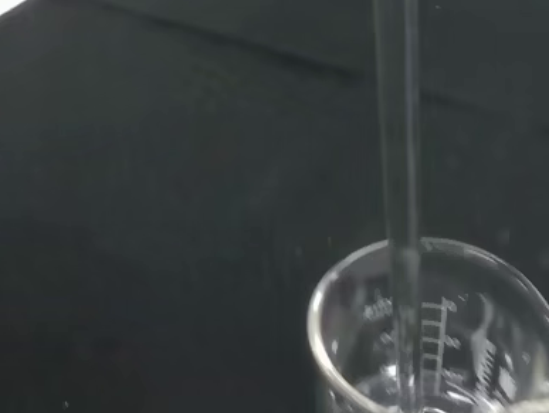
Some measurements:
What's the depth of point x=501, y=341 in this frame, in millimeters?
roughly 271 mm
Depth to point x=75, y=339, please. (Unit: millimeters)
roughly 375 mm
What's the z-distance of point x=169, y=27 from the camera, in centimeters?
roughly 56 cm
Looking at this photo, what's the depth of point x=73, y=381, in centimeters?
roughly 36 cm
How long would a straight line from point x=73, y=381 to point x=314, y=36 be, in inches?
roughly 11 in
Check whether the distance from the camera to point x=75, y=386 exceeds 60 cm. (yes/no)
no
